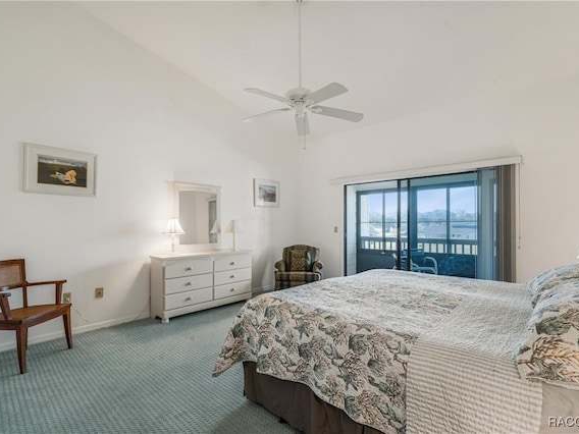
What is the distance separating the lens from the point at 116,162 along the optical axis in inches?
140

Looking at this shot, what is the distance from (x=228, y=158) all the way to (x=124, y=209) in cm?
174

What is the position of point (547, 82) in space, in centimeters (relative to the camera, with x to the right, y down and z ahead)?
(295, -154, 316)

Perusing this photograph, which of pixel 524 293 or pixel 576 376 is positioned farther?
pixel 524 293

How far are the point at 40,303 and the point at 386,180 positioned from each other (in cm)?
470

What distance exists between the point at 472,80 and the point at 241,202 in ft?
11.9

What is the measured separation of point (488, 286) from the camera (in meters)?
2.34

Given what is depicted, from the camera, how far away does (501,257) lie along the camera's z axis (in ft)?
11.2

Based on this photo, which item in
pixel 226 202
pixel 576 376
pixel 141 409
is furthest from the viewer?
pixel 226 202

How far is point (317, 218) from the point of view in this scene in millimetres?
5490

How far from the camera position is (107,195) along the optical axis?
11.5ft

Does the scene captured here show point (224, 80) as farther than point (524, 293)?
Yes

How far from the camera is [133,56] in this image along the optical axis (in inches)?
145

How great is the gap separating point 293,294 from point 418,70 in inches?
116

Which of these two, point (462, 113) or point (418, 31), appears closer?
point (418, 31)

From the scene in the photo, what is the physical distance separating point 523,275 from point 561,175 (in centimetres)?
122

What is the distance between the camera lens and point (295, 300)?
6.29 feet

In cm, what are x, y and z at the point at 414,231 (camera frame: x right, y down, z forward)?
(195, 23, 437)

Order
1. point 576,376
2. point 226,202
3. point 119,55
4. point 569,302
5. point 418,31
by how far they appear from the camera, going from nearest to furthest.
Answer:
point 576,376 < point 569,302 < point 418,31 < point 119,55 < point 226,202

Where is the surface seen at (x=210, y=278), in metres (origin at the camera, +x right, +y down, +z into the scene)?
(-1.09, 0.85, 3.96)

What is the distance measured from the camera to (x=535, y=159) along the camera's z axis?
3.25 meters

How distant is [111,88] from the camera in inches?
139

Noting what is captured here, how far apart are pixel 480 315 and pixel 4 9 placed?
4833 mm
